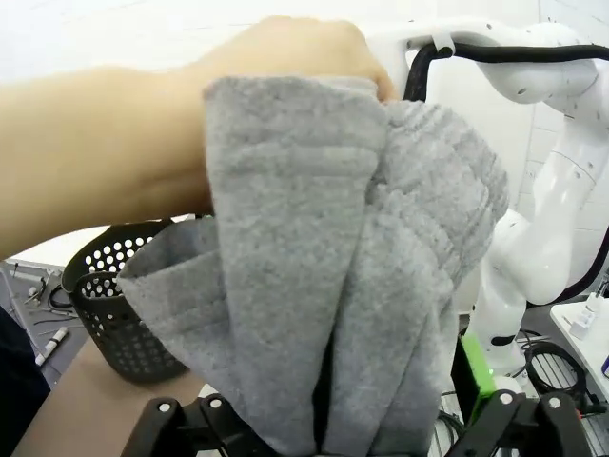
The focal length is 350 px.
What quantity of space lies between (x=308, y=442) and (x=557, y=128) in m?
2.145

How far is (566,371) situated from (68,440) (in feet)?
3.668

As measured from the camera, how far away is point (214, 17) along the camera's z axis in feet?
4.584

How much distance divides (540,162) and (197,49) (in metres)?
1.944

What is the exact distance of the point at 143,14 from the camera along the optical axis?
4.510 ft

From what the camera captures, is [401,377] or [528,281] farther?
[528,281]

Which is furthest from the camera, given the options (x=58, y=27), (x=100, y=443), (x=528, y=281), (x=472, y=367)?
(x=58, y=27)

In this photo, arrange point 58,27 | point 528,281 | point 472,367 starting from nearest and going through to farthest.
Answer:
1. point 472,367
2. point 528,281
3. point 58,27

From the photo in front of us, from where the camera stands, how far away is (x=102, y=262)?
1.819 ft

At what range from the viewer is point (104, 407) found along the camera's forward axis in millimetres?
439

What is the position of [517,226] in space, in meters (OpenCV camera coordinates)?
(0.389, -0.012, 0.543)

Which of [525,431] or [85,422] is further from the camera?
[85,422]

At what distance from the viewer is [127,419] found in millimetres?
429

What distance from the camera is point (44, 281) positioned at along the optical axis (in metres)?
2.045

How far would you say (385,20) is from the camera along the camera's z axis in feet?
4.552

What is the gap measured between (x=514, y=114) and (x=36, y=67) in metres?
2.751

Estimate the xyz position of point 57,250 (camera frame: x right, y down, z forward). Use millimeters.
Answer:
(-769, 57, 886)

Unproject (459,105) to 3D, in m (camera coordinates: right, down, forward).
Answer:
(0.771, -0.630, 1.506)

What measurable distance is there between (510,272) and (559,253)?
3.94 inches

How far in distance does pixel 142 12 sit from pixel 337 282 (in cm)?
191.0

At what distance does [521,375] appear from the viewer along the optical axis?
0.662 metres

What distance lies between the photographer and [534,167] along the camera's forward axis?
1.627 metres

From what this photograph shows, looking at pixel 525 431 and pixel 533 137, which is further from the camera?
pixel 533 137
